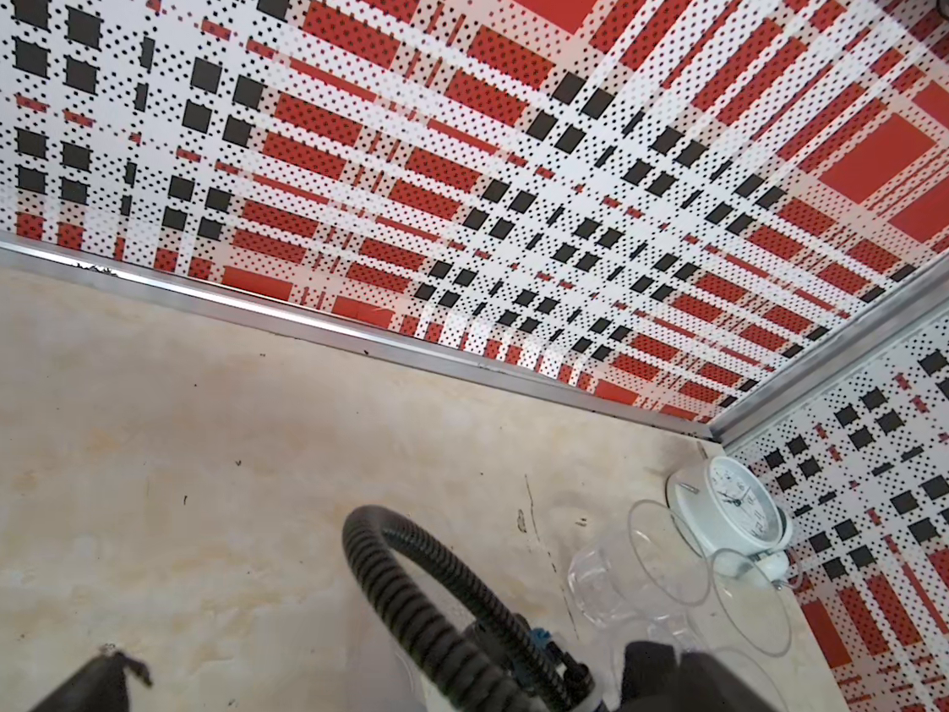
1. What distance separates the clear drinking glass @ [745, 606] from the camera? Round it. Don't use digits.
Sixty centimetres.
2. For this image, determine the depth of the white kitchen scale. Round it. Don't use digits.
Sixty centimetres.
